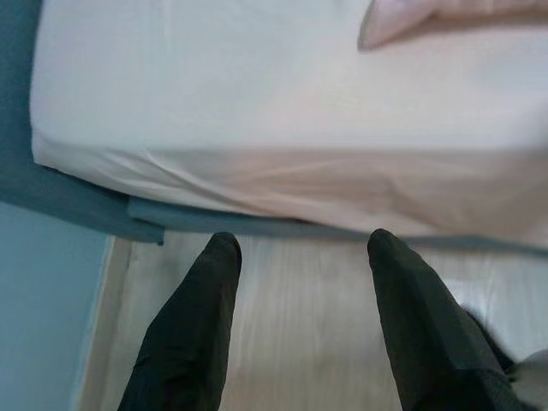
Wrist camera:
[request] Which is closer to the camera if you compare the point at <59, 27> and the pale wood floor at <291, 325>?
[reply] The point at <59, 27>
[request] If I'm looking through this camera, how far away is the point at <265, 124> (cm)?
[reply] About 32.7 cm
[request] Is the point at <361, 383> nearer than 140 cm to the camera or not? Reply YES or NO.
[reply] YES
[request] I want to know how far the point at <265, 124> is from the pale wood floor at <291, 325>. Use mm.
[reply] About 477 mm
